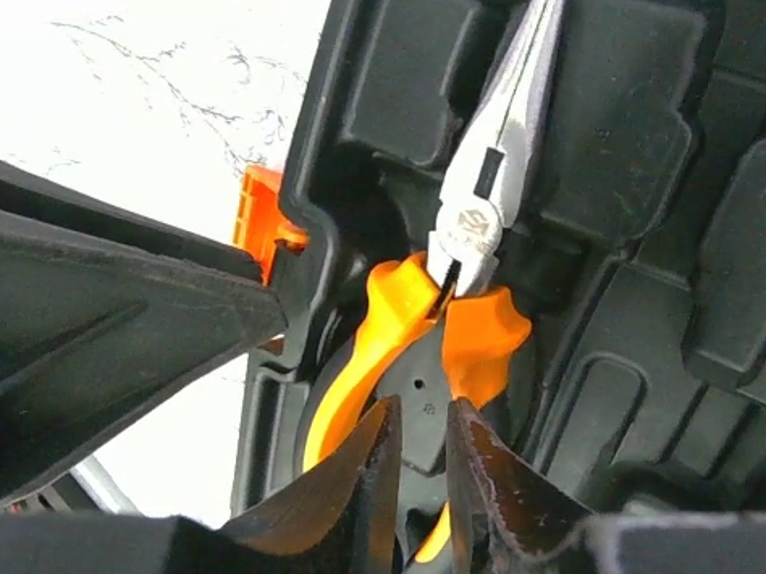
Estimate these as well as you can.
Operator: A person stands in front of the camera, facing it. Which of their hands, left or right, is nearer to the black case near (719, 253)?
Robot: left
Operator: If motion from the pliers near (443, 280)'s position to the orange latch near (260, 228)'s position continued one more equal step, would it end up to the left or right of the orange latch near (260, 228)?
Robot: left
Operator: Which side of the orange latch near (260, 228), left or right, should a spoon go if it must sit between the orange latch near (260, 228) and the pliers near (443, 280) in the picture?
Robot: right
